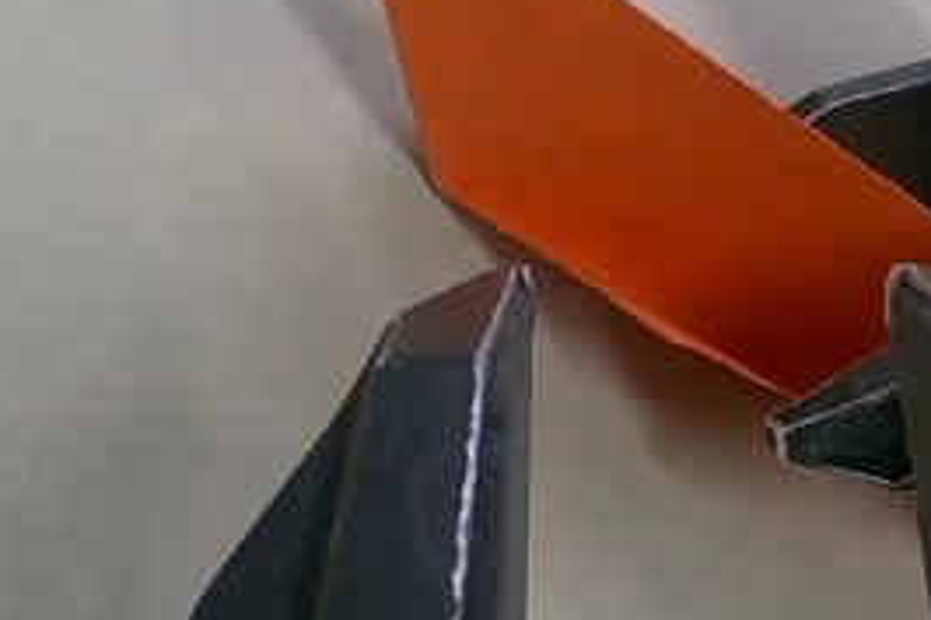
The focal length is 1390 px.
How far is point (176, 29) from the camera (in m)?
0.189
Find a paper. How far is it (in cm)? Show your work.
Pixel: (582, 127)
Edge pixels: (531, 246), (677, 36)
Apparent span = sqrt((677 - 531)^2 + (246 - 36)^2) = 256 px
Physical span ≈ 3.7 cm
Depth = focal length * physical span / apparent span = 1390 * 3.7 / 256 = 20.1 cm
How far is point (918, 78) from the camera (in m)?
0.218
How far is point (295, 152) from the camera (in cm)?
18.8
